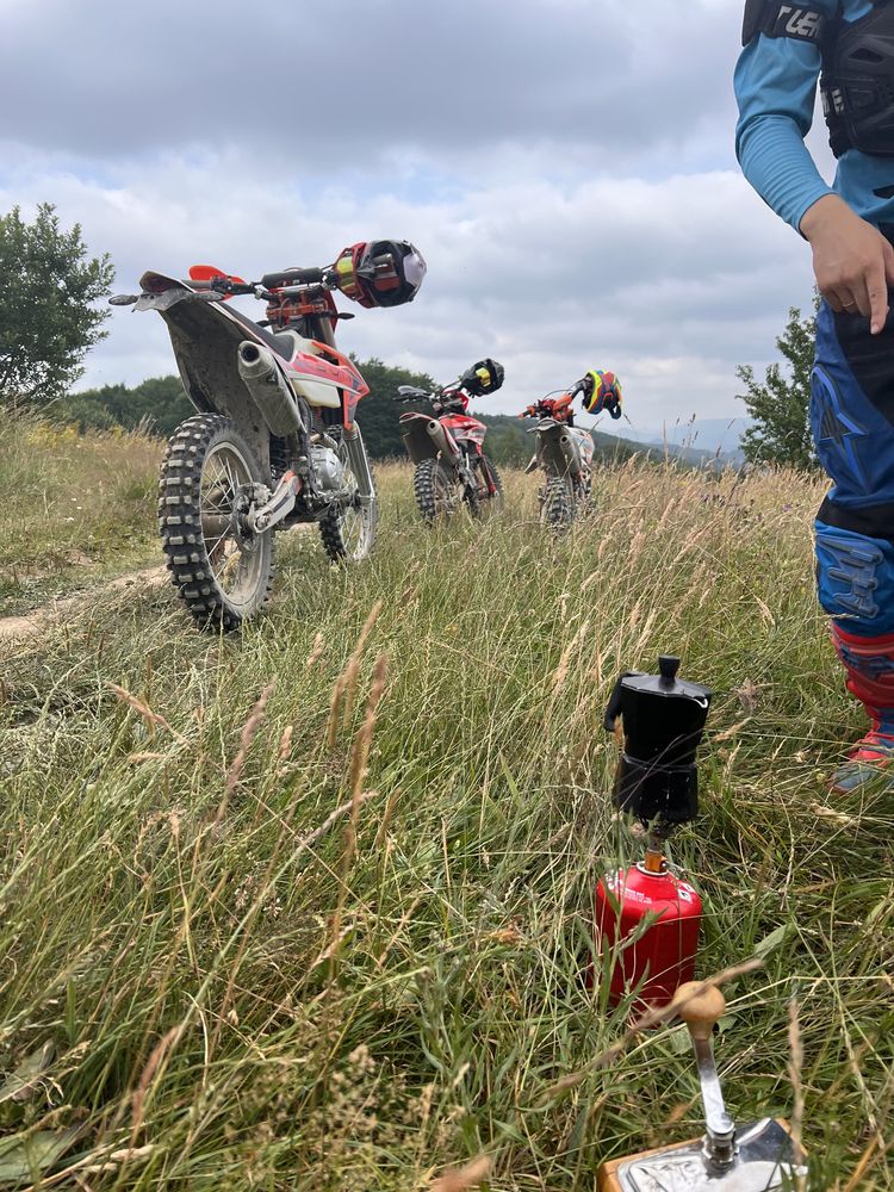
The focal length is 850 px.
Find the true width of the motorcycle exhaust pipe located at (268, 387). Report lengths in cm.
Roughly 12.0 centimeters.
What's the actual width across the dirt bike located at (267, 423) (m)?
Roughly 0.958 meters.
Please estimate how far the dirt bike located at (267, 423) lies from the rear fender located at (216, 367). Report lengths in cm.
Roughly 24.5 centimeters.
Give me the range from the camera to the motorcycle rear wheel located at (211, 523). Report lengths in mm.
Roughly 2544 millimeters.
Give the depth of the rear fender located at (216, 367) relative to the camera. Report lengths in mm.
Roughly 2810 millimeters.
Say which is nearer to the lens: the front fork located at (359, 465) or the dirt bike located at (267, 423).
The dirt bike.
